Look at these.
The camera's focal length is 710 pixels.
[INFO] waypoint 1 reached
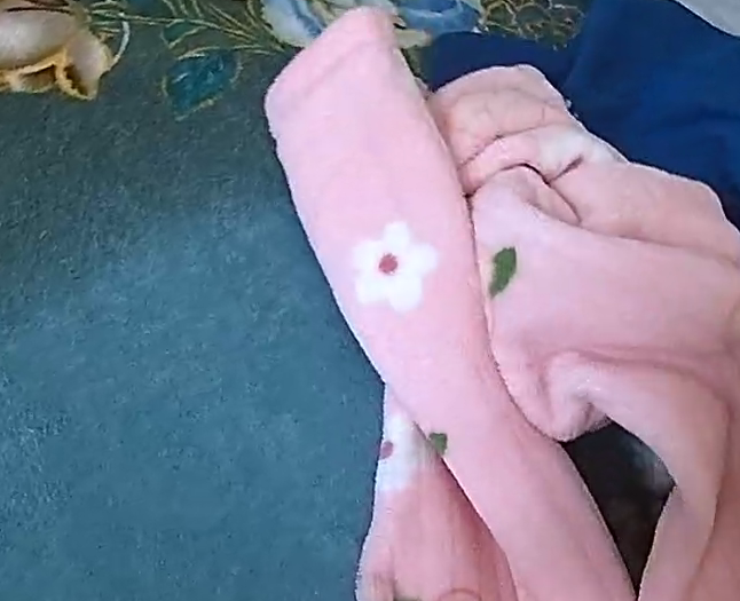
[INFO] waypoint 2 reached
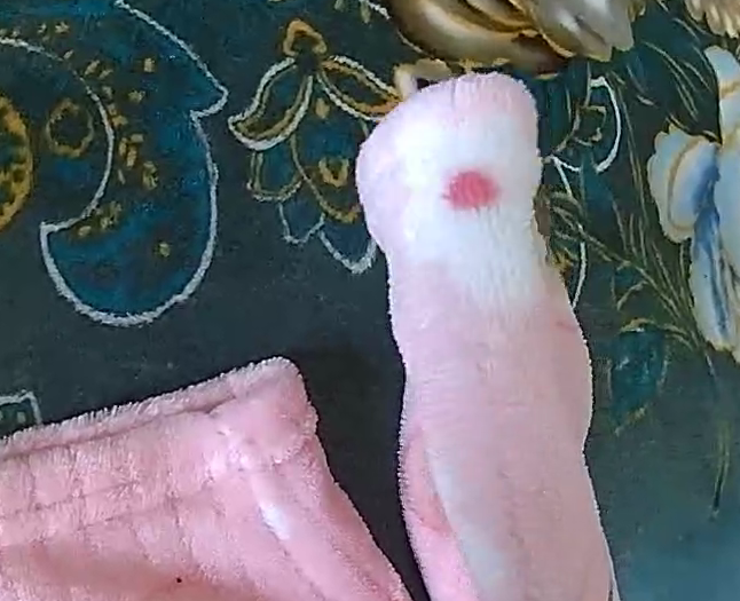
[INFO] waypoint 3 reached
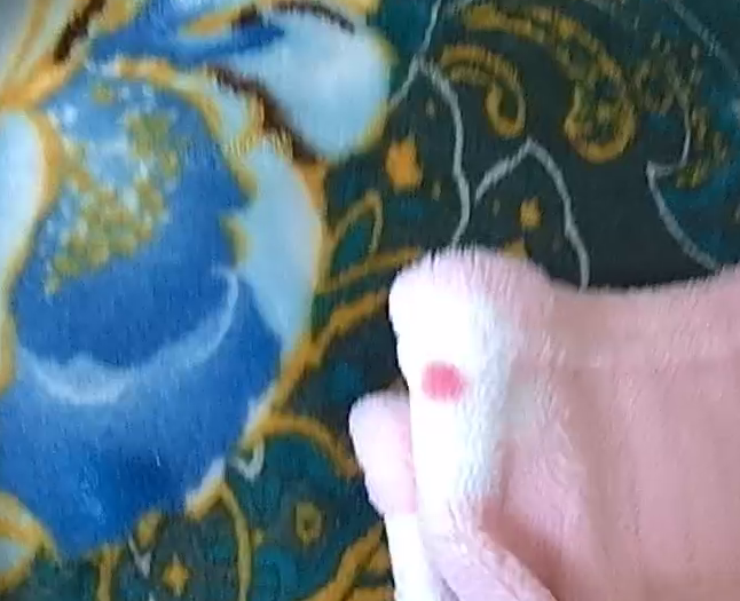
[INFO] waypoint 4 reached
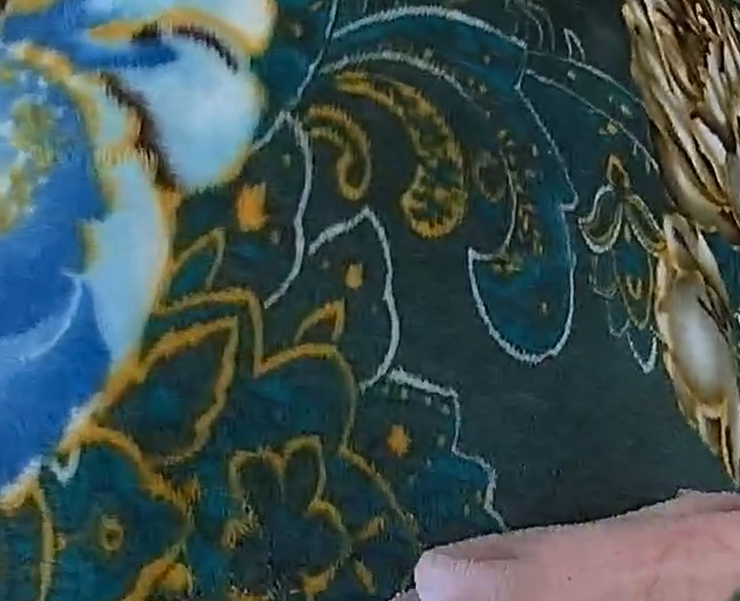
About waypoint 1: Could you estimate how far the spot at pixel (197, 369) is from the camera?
26.9 cm.
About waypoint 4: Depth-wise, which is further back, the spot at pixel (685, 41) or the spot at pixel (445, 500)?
The spot at pixel (685, 41).
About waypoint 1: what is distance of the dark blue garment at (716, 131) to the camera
35.6 cm.
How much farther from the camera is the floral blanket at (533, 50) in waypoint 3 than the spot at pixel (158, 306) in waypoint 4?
3.5 cm.
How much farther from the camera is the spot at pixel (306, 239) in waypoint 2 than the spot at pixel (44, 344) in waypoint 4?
10.1 cm.
